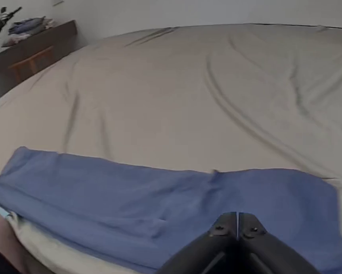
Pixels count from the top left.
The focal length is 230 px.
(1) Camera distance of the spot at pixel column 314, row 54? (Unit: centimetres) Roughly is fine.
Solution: 66 cm
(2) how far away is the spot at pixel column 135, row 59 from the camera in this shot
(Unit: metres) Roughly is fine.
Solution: 0.97 m
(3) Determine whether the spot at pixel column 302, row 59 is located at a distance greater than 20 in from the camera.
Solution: yes
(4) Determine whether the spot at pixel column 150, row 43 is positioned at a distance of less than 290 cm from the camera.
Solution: yes
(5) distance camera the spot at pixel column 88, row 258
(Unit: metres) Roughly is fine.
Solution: 0.28 m
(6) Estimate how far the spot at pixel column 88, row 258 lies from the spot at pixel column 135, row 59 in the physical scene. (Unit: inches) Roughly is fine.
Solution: 34 in
